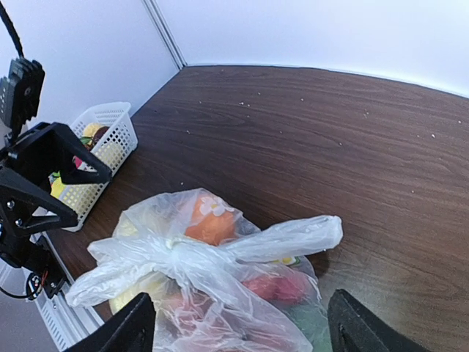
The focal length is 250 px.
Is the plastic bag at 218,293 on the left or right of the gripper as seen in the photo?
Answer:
left
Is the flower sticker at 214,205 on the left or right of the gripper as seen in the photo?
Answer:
left
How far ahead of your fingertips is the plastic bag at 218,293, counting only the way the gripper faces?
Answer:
6.2 centimeters
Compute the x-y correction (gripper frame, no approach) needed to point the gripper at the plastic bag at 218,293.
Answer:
left 1.7 centimeters, down 6.7 centimeters
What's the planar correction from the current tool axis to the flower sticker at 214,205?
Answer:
left 2.9 centimeters, down 5.7 centimeters
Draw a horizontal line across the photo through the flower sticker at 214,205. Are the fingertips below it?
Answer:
yes
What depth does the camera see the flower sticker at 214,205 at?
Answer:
27.8 centimeters
